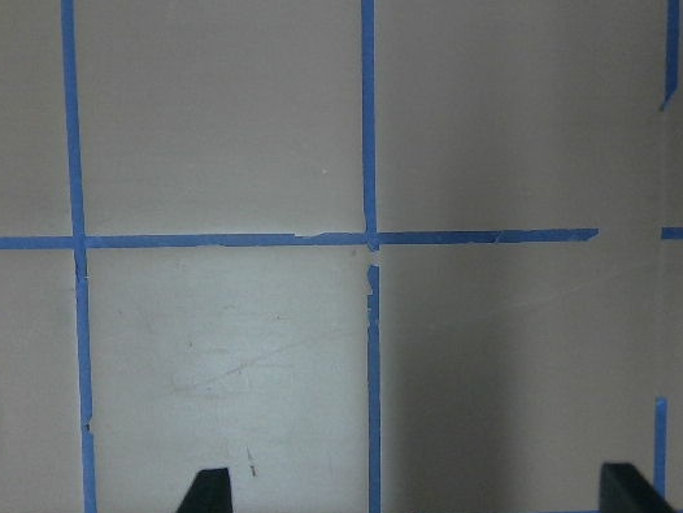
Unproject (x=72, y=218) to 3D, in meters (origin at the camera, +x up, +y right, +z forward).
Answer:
(0.030, -0.216, 0.500)

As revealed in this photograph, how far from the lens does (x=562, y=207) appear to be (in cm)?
48.0

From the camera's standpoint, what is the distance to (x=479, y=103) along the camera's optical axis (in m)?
0.476

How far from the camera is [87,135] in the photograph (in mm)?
493

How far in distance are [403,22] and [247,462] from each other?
14.95 inches

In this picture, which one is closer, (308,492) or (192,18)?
(192,18)

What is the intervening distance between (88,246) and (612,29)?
0.450 metres

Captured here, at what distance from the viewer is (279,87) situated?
18.97 inches

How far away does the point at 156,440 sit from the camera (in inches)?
20.25

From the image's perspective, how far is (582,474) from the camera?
499 mm

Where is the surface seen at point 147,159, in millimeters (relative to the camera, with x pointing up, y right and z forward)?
(78, -154, 492)

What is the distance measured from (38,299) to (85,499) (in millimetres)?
173

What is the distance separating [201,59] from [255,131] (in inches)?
2.73

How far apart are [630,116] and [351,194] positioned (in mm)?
230

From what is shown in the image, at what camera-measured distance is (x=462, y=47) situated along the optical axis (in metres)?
0.472

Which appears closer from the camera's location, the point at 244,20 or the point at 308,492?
the point at 244,20

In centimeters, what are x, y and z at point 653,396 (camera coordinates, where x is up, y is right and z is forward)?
(-11.7, 25.9, 49.1)

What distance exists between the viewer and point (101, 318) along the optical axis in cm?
50.7

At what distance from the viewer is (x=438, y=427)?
19.76 inches

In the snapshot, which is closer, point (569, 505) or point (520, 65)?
point (520, 65)

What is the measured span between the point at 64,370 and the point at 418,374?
293mm
